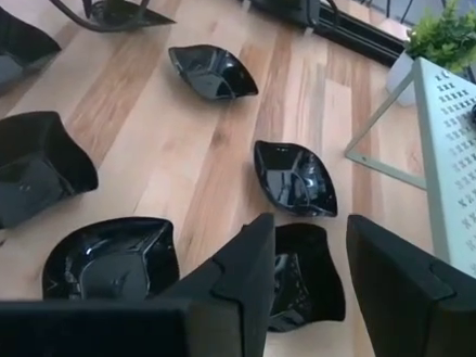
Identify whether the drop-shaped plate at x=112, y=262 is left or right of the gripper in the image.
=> left
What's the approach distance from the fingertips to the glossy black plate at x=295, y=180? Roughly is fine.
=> approx. 24 cm
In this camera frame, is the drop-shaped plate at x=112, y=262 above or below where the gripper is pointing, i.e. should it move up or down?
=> down
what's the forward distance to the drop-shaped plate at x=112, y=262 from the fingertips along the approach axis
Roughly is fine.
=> approx. 12 cm
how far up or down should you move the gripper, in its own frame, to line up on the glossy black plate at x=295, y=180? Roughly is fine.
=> 8 cm down
